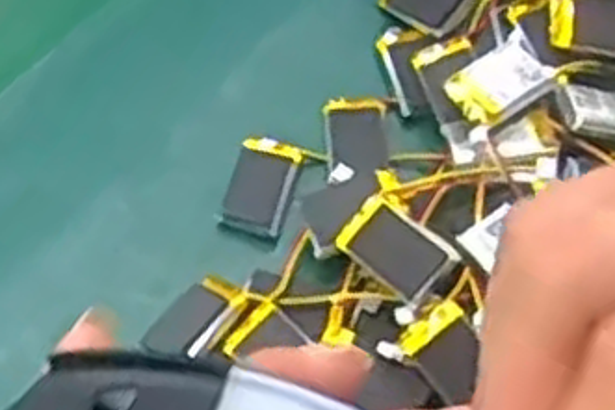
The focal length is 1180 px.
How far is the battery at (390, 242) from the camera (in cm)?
34.1
